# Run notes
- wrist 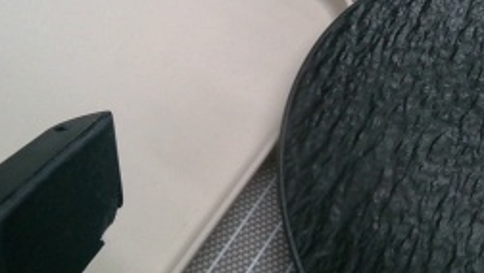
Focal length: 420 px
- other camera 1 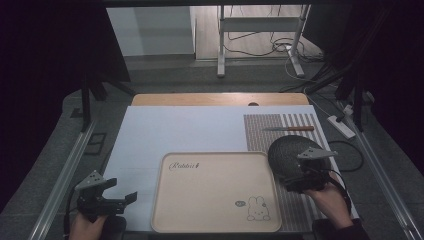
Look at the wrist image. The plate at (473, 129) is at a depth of 16.7cm.
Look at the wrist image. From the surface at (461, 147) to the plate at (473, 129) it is 1.0cm.
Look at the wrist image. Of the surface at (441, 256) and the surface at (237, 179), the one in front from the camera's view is the surface at (441, 256).
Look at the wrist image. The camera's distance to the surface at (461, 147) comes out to 16.5cm.
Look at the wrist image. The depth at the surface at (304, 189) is 15.7cm.
